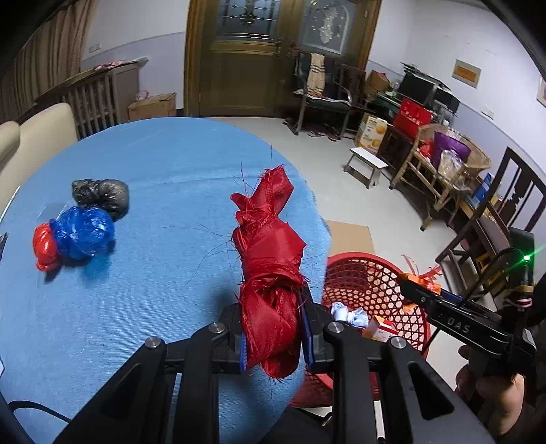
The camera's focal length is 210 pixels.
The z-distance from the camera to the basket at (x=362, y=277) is 0.364 m.
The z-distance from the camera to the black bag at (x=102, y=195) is 0.226 m.
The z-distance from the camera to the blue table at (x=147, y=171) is 0.334 m.
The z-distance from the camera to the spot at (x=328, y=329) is 0.076 m.
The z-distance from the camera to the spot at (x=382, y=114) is 2.099 m.
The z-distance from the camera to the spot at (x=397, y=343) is 0.063 m.
